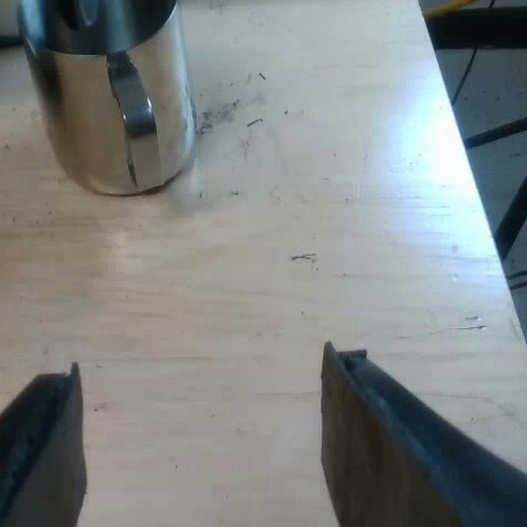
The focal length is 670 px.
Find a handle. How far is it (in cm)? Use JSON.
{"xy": [125, 81], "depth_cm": 28.6}
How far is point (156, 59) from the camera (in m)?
0.29
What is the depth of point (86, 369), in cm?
30.3
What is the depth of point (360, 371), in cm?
11.2
